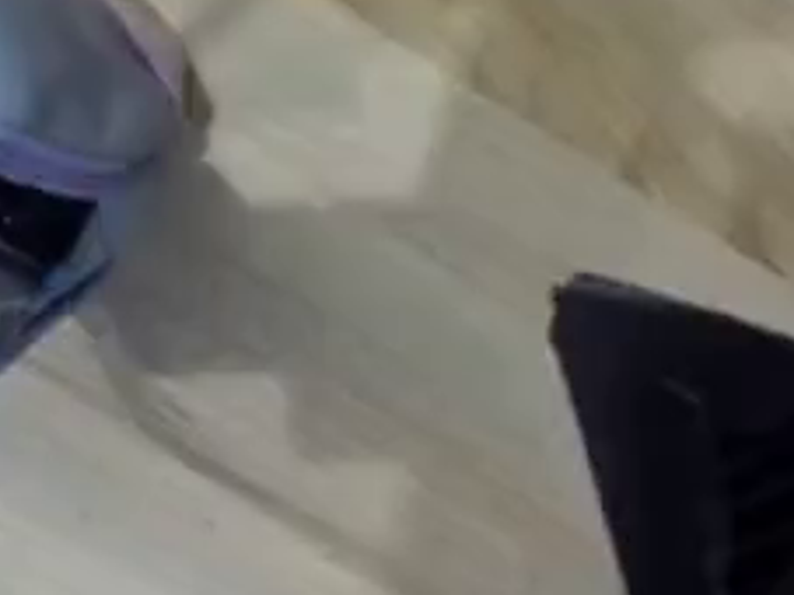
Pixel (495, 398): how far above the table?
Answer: 0.0 cm
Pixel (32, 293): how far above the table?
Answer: 5.2 cm
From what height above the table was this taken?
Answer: 35.4 cm
